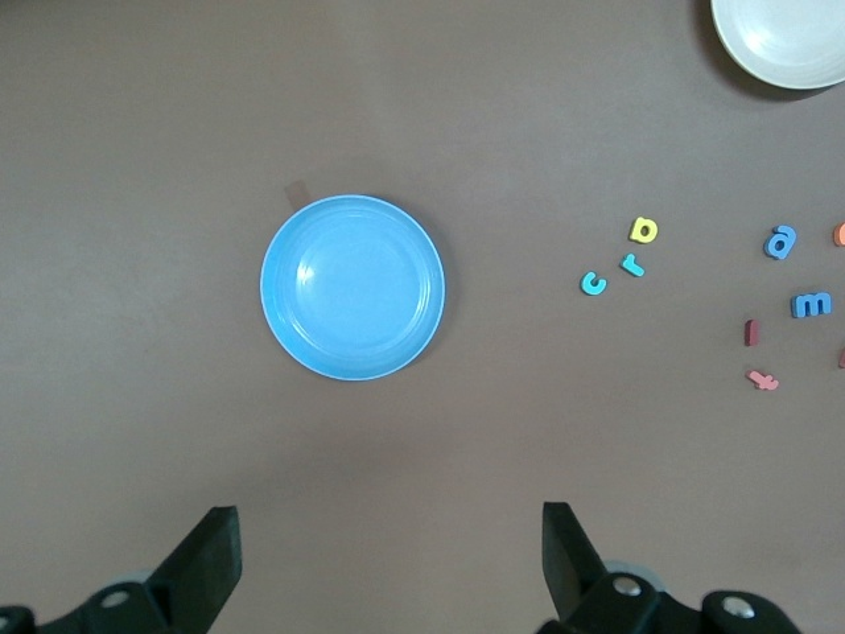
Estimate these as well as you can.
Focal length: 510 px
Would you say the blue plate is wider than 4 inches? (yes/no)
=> Yes
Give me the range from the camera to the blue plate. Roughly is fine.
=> 22 inches
